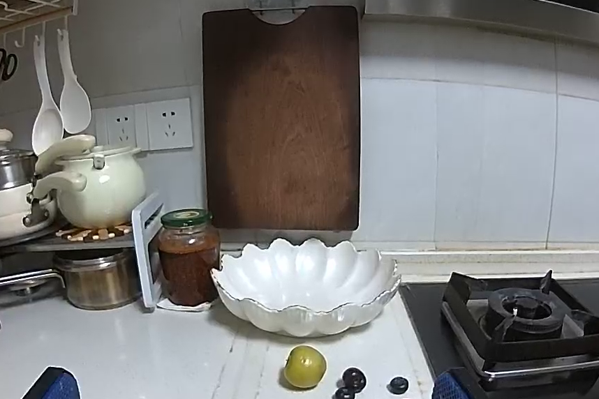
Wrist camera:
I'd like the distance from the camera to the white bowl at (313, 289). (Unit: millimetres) 726 mm
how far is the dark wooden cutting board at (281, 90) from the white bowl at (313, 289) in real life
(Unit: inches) 13 in
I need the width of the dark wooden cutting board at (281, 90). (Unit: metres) 0.27 m
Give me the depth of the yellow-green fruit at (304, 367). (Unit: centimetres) 46 cm
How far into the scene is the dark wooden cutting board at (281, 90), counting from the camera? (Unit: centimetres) 69 cm
